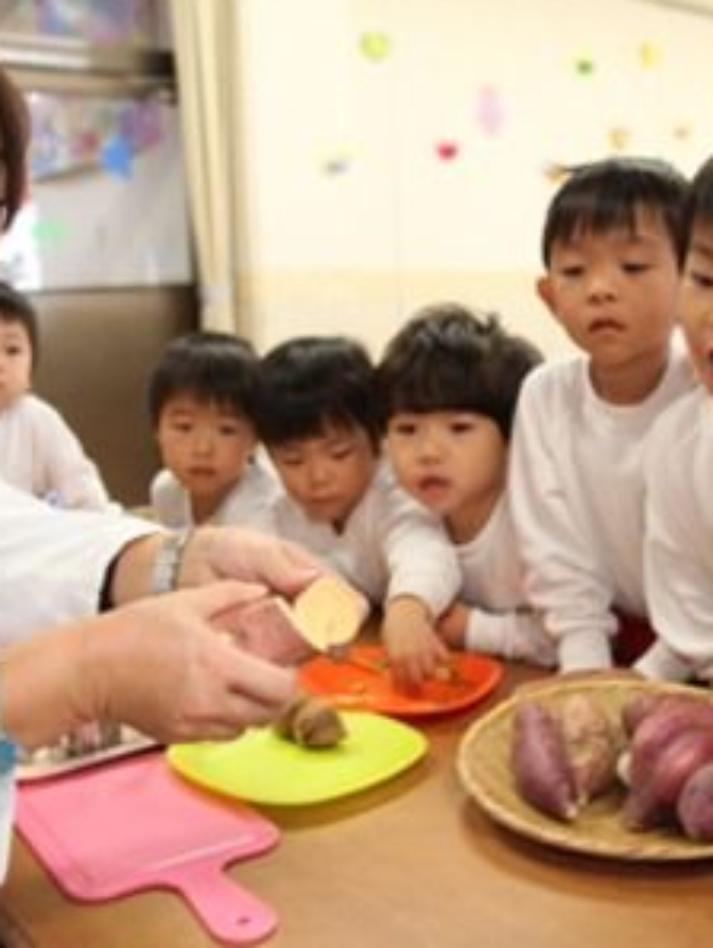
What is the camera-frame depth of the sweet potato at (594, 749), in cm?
92.9
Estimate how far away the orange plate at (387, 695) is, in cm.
126.1
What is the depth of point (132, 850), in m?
0.898
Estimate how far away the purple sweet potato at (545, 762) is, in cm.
89.0
